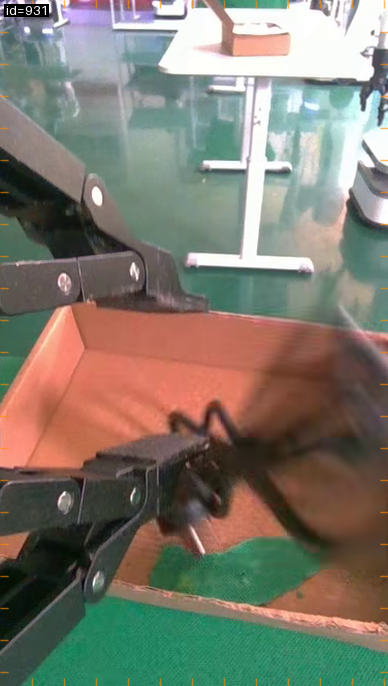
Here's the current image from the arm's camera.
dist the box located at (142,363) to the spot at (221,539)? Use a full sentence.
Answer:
The direct distance between the box located at (142,363) and the spot at (221,539) works out to 0.147 meters.
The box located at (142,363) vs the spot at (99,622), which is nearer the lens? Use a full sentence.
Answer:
The nearer to the camera, of the box located at (142,363) and the spot at (99,622), is the spot at (99,622).
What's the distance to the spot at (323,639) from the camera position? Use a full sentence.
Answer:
From where the picture was taken, the spot at (323,639) is about 0.219 meters away.
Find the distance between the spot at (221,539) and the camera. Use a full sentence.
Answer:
The spot at (221,539) has a depth from the camera of 0.255 meters.
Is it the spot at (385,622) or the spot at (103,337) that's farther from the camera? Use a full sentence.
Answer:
Comparing how far the spot at (385,622) and the spot at (103,337) are from the camera, the farther is the spot at (103,337).
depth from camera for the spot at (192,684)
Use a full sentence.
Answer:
The picture puts the spot at (192,684) at a depth of 0.210 meters.
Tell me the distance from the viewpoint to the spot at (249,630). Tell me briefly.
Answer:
The spot at (249,630) sits 0.224 meters from the camera.
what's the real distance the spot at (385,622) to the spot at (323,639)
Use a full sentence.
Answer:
The spot at (385,622) and the spot at (323,639) sit about 0.033 meters from each other.
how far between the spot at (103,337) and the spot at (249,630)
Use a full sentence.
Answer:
A string stretched from the spot at (103,337) to the spot at (249,630) would measure 0.218 meters.
